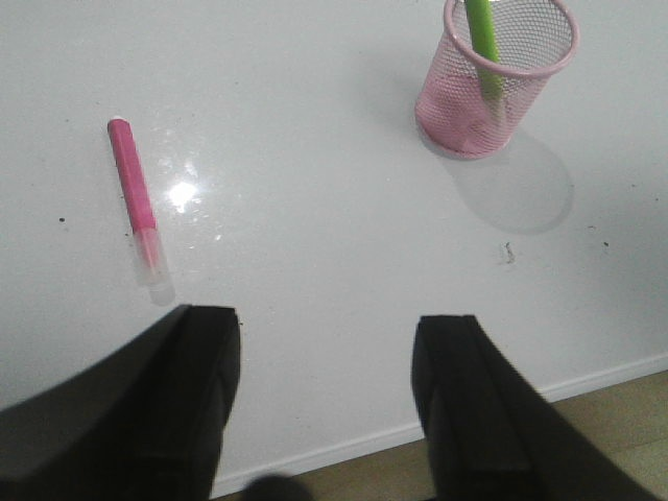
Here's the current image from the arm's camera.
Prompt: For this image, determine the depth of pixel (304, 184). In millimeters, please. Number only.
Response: 383

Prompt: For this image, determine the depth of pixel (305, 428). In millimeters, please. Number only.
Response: 309

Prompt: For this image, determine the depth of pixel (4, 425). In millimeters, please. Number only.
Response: 71

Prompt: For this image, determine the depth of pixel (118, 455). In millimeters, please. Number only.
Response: 76

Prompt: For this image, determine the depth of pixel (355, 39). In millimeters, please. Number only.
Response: 450

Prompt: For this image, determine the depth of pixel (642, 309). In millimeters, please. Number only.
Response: 362

